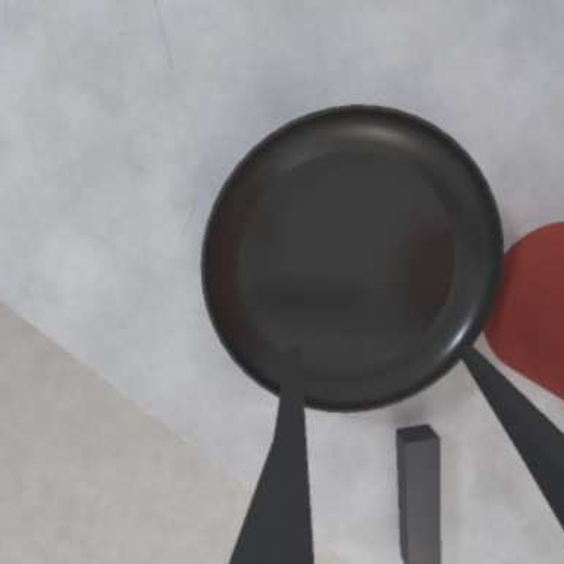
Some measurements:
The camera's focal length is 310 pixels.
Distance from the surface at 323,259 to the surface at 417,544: 23 cm
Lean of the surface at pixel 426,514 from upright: 90°
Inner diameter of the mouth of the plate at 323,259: 18 cm
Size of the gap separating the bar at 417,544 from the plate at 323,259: 4 cm
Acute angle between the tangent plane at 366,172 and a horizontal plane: 0°
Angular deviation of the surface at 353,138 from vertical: 58°
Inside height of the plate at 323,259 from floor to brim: 2 cm
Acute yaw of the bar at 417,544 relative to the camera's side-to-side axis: 84°
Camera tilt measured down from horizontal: 78°
